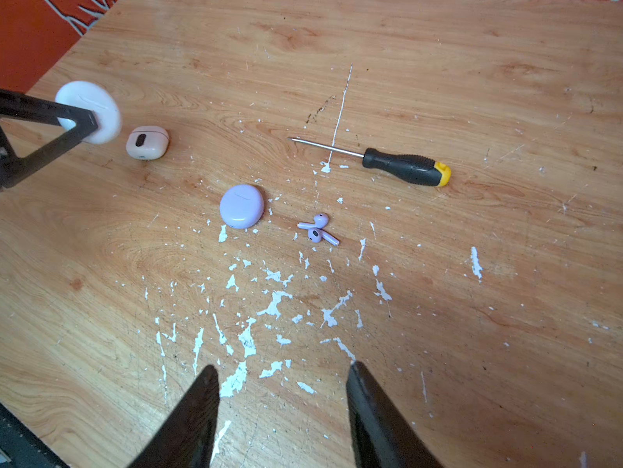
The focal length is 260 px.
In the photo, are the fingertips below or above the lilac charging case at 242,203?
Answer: below
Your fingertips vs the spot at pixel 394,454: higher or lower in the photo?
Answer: higher
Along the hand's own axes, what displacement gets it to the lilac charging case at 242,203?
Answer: 42 mm left, then 21 mm down, then 204 mm forward
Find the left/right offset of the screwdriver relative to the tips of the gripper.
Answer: 143 mm right
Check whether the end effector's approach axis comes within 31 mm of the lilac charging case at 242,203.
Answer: no
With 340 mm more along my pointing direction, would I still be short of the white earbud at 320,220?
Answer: no
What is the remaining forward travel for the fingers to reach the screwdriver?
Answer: 198 mm
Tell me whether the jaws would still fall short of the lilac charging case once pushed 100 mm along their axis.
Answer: yes
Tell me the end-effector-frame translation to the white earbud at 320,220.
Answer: 41 mm right, then 31 mm down, then 187 mm forward
